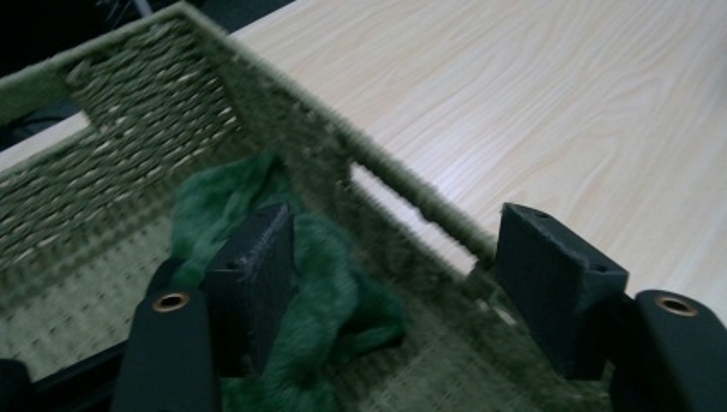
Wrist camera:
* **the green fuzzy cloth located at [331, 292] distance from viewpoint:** 0.17m
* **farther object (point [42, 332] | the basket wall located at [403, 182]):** point [42, 332]
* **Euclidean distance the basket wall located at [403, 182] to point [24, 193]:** 0.24m
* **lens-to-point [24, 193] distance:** 0.23m
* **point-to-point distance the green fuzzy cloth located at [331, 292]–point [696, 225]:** 0.29m
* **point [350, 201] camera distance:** 0.22m
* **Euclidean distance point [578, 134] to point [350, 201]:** 0.23m
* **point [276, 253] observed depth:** 0.09m
